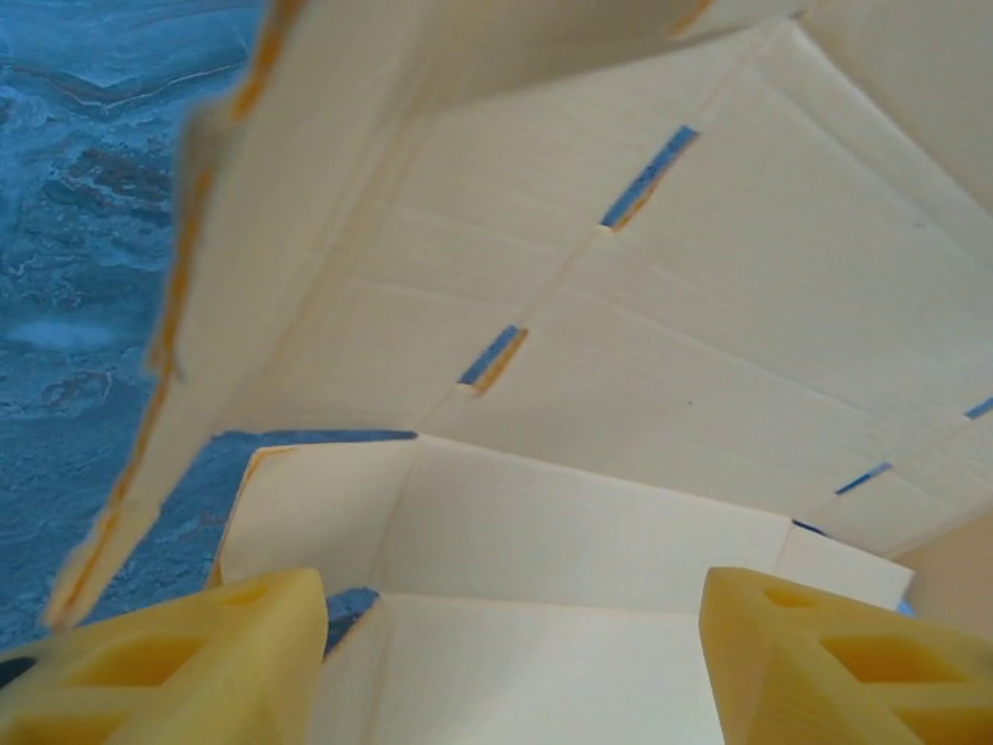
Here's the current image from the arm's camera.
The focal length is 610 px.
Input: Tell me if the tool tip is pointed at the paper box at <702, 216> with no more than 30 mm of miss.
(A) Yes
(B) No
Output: B
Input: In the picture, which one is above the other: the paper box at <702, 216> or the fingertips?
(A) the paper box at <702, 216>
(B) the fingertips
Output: A
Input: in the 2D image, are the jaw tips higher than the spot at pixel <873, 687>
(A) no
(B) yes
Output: B
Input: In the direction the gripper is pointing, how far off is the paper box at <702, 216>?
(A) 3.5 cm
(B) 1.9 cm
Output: A
